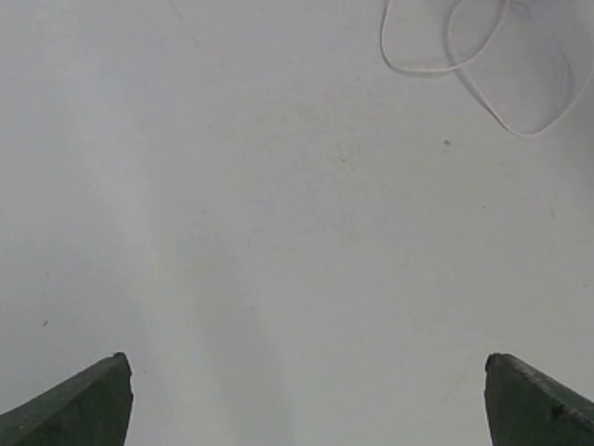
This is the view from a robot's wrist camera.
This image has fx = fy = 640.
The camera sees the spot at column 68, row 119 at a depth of 14.2 inches.
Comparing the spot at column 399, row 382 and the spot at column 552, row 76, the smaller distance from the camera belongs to the spot at column 399, row 382.
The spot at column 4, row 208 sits 13.4 inches from the camera.
